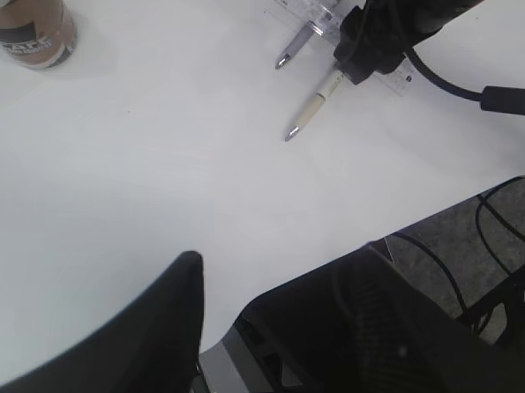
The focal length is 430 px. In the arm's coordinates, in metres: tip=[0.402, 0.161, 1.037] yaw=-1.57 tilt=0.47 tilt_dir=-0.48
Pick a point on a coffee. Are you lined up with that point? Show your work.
Coffee: at (30, 20)
Spot straight below the gripper: (204, 214)
Offset right in the image ~ -0.120 m
Offset up in the image ~ 0.131 m
Image right, in the arm's axes = (cos(yaw), sin(yaw)) = (cos(-1.57), sin(-1.57)) = (0.001, -1.000)
Image up, in the arm's axes = (-sin(yaw), cos(yaw)) = (1.000, 0.001)
Move = offset right * image right + offset up * image up = -0.120 * (0.001, -1.000) + 0.131 * (1.000, 0.001) = (0.131, 0.120) m
Goal = tip + move = (0.402, 0.161) + (0.131, 0.120) = (0.533, 0.281) m
Distance to move = sqrt(0.131**2 + 0.120**2) = 0.178 m
Lined up (within 0.02 m)? 0.178 >= 0.02, so no
